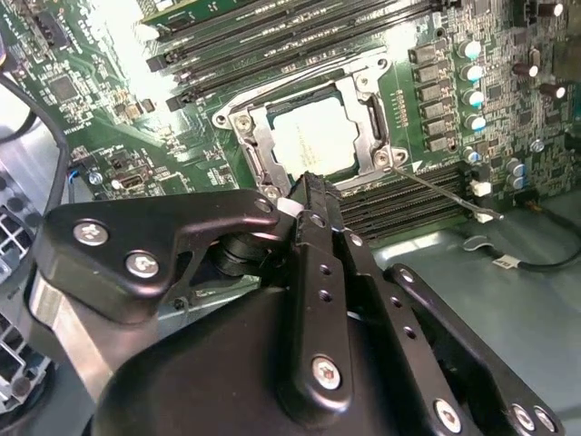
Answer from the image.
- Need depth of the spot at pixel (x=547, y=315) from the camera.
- 17.6 centimetres
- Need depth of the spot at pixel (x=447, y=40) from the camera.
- 18.8 centimetres
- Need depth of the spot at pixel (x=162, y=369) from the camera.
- 5.6 centimetres
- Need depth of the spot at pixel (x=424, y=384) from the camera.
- 6.9 centimetres
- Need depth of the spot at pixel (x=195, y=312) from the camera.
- 26.4 centimetres
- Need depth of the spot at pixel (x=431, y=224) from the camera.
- 24.4 centimetres
